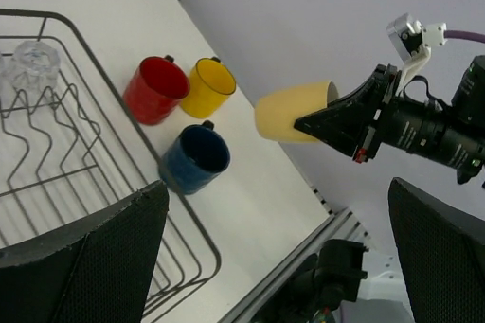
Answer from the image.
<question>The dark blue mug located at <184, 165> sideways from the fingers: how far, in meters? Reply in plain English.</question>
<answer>The arm's lateral step to align the jaws with the dark blue mug located at <184, 165> is 0.138 meters to the left.</answer>
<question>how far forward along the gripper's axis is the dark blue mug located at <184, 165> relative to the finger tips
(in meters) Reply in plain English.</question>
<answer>The approach depth from the fingertips to the dark blue mug located at <184, 165> is about 0.241 meters.</answer>
